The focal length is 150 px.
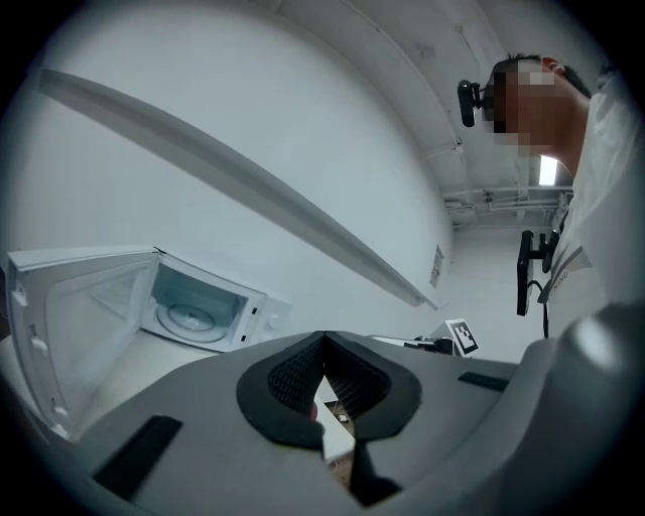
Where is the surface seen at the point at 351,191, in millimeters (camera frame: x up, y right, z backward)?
(416, 177, -904)

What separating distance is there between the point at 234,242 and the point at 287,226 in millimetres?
307

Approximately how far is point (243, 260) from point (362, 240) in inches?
28.57

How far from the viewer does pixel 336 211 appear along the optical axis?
0.85 meters

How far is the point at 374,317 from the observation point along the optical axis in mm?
1350

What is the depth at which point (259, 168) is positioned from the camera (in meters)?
0.63

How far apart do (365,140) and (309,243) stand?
2.927 feet

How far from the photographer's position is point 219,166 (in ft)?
2.06

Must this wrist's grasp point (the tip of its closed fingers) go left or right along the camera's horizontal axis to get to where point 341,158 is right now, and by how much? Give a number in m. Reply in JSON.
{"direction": "right", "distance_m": 0.105}

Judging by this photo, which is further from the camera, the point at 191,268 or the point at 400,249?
the point at 400,249

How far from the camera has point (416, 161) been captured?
4.683 ft

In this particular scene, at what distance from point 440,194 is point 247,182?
2602 millimetres

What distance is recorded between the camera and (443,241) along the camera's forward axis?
79.55 inches

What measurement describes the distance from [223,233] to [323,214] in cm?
54.0

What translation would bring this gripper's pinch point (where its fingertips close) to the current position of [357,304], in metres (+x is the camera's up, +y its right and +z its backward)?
(-0.335, 0.273, -1.096)

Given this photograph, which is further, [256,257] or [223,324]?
[256,257]

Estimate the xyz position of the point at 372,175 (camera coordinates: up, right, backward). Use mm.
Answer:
(605, 362, -1010)

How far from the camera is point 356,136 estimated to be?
0.91 metres

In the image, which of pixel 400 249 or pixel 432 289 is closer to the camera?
pixel 400 249

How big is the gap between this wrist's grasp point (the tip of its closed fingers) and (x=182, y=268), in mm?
448

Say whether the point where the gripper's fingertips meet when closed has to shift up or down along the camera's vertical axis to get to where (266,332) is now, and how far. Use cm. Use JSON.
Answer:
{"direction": "down", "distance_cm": 18.8}

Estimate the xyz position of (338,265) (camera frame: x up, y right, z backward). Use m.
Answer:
(-0.055, 0.107, -1.072)

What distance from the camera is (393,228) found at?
118.0cm

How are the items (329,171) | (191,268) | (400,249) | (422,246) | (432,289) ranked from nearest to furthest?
(191,268) → (329,171) → (400,249) → (422,246) → (432,289)

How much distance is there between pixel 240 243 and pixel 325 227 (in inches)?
20.79

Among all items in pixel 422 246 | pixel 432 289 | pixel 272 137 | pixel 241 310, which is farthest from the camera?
pixel 432 289

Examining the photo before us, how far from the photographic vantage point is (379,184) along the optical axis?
1.06 metres
